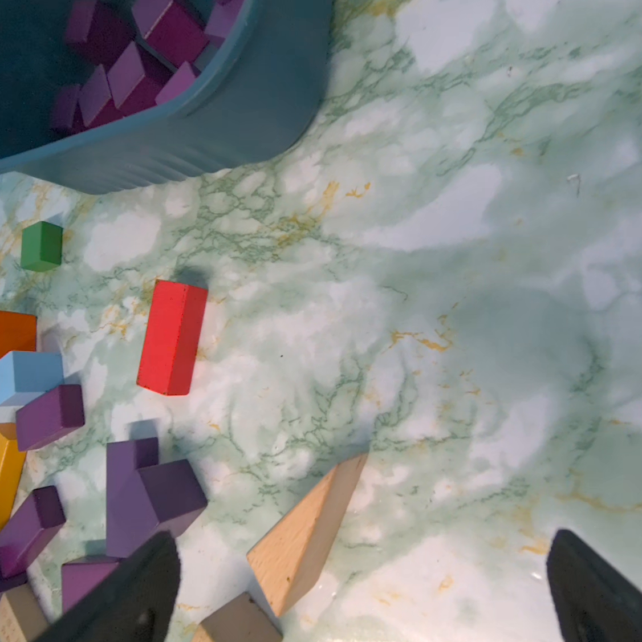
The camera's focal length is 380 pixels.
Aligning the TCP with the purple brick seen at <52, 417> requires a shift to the left.
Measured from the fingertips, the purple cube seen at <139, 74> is two hundred sixty-nine millimetres away.
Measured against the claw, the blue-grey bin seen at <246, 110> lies left.
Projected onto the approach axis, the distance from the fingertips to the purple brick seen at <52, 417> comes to one hundred forty-four millimetres.
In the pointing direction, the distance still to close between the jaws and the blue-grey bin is one hundred thirty millimetres.
